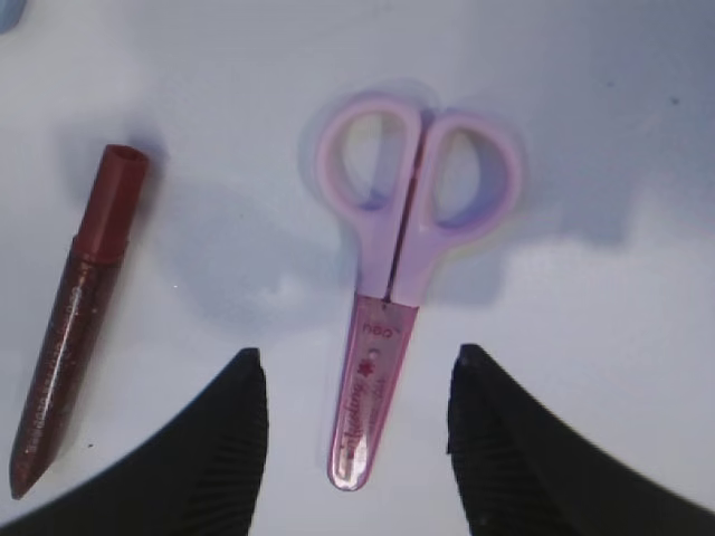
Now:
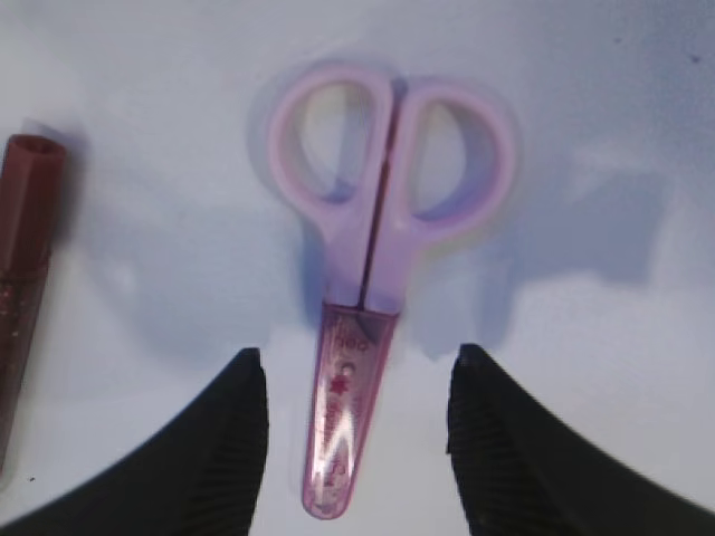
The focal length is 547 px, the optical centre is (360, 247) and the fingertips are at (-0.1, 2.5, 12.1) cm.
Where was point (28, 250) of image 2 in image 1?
[113, 239]
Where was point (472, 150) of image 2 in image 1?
[486, 170]
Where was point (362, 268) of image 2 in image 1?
[390, 265]
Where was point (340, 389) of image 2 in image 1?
[366, 371]
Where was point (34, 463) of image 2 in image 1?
[95, 430]
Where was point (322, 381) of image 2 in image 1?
[351, 363]
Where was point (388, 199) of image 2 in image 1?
[414, 208]
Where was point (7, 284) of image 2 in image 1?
[93, 266]
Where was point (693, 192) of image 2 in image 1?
[672, 208]
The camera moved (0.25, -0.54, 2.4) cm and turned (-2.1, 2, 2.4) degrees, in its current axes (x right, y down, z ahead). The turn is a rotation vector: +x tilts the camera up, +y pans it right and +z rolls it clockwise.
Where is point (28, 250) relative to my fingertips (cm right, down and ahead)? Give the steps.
Match in image 1: (113, 239)
Lens distortion: small
With the camera's turn undone = (113, 239) rotated by (2.1, -2, -2.4) degrees = (89, 230)
Shift in x = 89 - 28 = 61 px
Pixels from centre = 89 - 360 = -271 px
Depth = (focal length × move right - pixels from centre × move ahead) / shift = (547 × 0.25 - (-271) × 2.4) / 61 = (136.75 - (-650.4)) / 61 = 787.15 / 61 = 12.9 cm
Right of the camera = (x - centre x) × depth / focal length = (28 - 360) × 12.9 / 547 = -7.8 cm
Down from the camera = (y - centre y) × depth / focal length = (250 - 247) × 12.9 / 547 = 0.1 cm
From the fingertips = (right, down, depth) - fingertips = (-7.8, 0.1, 12.9) - (-0.1, 2.5, 12.1) = (-7.7, -2.4, 0.8) cm
Would closing now pinch that exact spot? no
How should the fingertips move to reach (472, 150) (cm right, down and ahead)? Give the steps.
Match in image 1: (486, 170)
Lens distortion: small
With the camera's turn undone = (486, 170) rotated by (2.1, -2, -2.4) degrees = (463, 145)
Shift in x = 463 - 472 = -9 px, too small to triangulate
Estimated depth ≈ 12.0 cm
Right of the camera = (x - centre x) × depth / focal length = (472 - 360) × 12.0 / 547 = 2.5 cm
Down from the camera = (y - centre y) × depth / focal length = (150 - 247) × 12.0 / 547 = -2.1 cm
From the fingertips = (right, down, depth) - fingertips = (2.5, -2.1, 12.0) - (-0.1, 2.5, 12.1) = (2.6, -4.6, -0.1) cm
Would closing now pinch that exact spot? no
